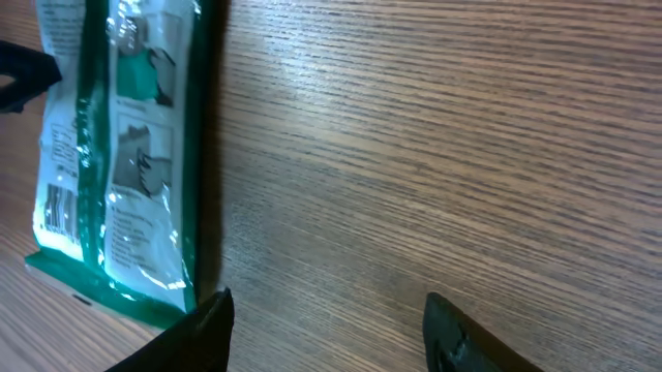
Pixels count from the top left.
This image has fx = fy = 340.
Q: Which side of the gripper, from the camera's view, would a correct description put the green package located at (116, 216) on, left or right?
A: Left.
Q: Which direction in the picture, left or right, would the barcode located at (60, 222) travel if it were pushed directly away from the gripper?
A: Left.
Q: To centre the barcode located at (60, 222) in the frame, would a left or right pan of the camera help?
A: Left.
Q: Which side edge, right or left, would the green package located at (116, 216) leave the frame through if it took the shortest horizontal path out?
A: Left.
